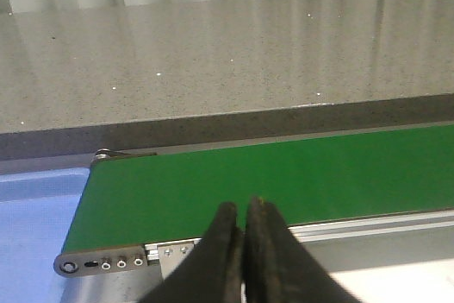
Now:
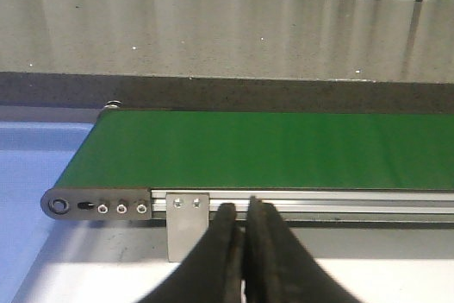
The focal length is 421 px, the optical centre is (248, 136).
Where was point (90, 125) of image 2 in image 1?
[84, 172]
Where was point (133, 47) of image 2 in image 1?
[113, 88]
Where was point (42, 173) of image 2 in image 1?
[47, 221]
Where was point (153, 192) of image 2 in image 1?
[147, 246]
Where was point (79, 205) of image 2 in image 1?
[86, 265]
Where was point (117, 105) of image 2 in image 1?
[106, 154]
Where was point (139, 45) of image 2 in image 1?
[119, 83]
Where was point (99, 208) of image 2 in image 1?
[103, 265]
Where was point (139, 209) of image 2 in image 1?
[136, 262]
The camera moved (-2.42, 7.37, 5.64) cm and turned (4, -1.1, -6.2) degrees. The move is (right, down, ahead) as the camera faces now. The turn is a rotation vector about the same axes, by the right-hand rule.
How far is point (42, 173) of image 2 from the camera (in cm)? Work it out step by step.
Match in image 1: (47, 221)
Lens distortion: small
Without the rotation = (47, 221) rotated by (-4, 1.1, 6.2) degrees = (44, 229)
Shift in y = 229 - 173 = 56 px
Pixels from centre = 229 - 136 = 93 px
Depth = (focal length * move down - pixels from centre * move ahead) / shift = (421 * 7.37 - 93 * 5.64) / 56 = (3102.77 - 524.52) / 56 = 2578.25 / 56 = 46.0 cm
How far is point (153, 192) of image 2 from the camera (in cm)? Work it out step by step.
Match in image 1: (147, 246)
Lens distortion: small
Without the rotation = (147, 246) rotated by (-4, 1.1, 6.2) degrees = (141, 266)
Shift in y = 266 - 192 = 74 px
Pixels from centre = 266 - 136 = 130 px
Depth = (focal length * move down - pixels from centre * move ahead) / shift = (421 * 7.37 - 130 * 5.64) / 74 = (3102.77 - 733.2) / 74 = 2369.57 / 74 = 32.0 cm
